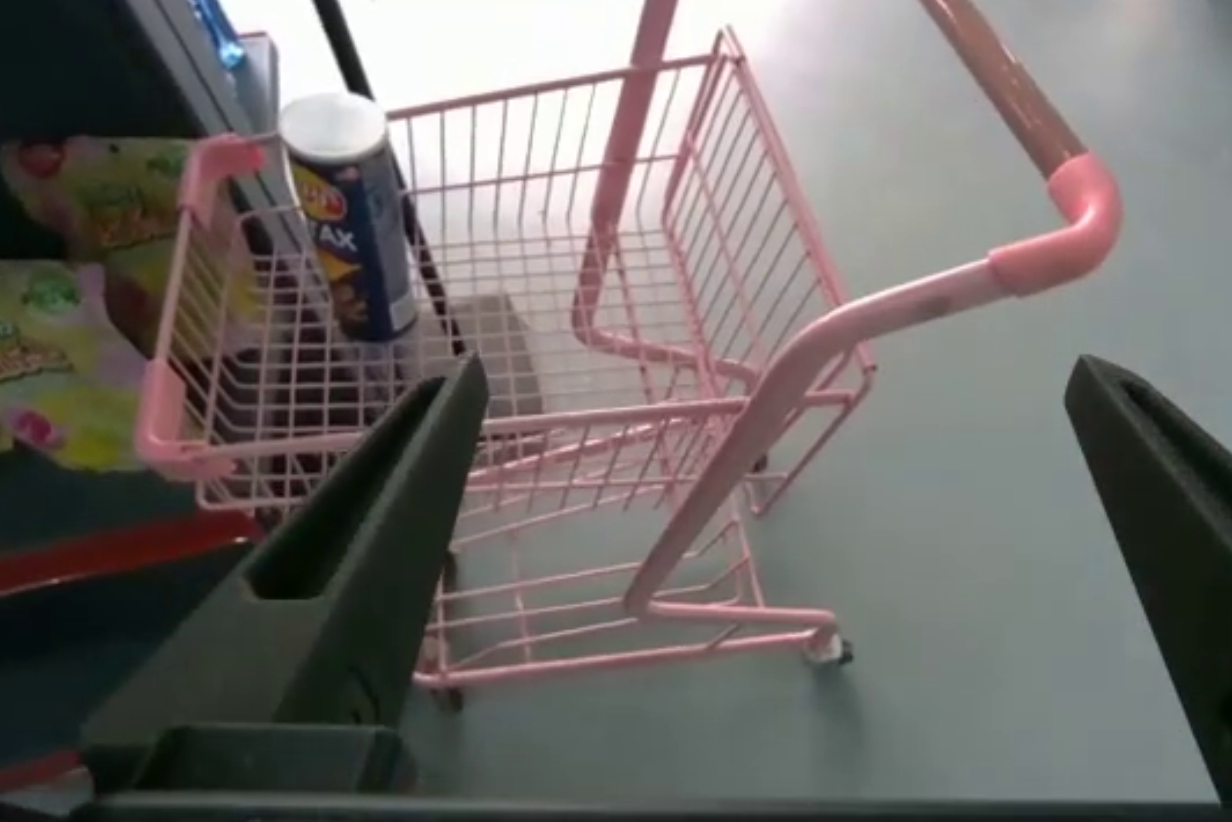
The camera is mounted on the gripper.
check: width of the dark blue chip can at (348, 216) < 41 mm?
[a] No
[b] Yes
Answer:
a
